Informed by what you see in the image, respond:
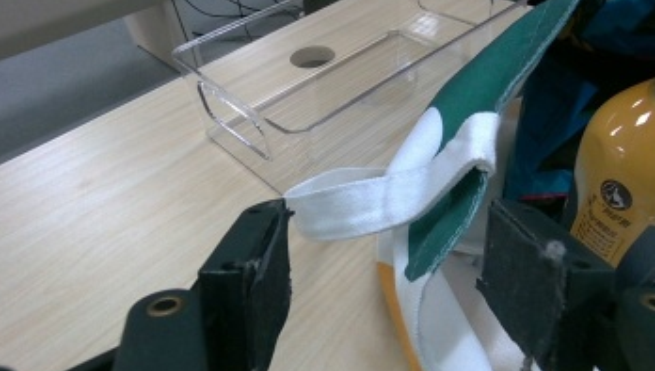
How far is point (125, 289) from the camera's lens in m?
0.264

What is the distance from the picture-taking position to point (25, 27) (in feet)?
4.104

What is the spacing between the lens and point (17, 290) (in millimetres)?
272

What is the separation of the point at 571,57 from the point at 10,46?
150.7 cm

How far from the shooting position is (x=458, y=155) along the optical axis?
0.114m

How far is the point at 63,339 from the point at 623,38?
0.325m

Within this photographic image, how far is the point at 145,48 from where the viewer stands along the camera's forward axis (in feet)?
6.334

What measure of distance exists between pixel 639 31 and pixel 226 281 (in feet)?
0.596

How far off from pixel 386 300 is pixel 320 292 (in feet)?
0.132

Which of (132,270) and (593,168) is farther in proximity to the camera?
(132,270)

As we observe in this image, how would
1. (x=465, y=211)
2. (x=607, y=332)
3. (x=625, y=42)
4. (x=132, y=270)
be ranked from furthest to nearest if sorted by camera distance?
1. (x=132, y=270)
2. (x=625, y=42)
3. (x=465, y=211)
4. (x=607, y=332)

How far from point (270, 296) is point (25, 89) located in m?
2.167

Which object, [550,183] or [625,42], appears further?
[550,183]

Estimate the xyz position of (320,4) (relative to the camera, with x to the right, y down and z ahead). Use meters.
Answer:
(-0.006, -0.176, 0.404)

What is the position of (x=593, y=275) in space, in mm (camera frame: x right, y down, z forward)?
(42, 14, 61)

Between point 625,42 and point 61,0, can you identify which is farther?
point 61,0

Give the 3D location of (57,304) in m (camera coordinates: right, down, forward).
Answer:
(-0.167, 0.074, 0.261)

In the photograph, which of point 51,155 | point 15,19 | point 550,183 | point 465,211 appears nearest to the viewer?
point 465,211

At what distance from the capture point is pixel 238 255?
0.249 ft

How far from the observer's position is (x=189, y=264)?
0.271 meters

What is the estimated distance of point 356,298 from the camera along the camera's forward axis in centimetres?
24.1

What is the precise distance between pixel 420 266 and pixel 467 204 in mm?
22

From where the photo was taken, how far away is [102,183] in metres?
0.338
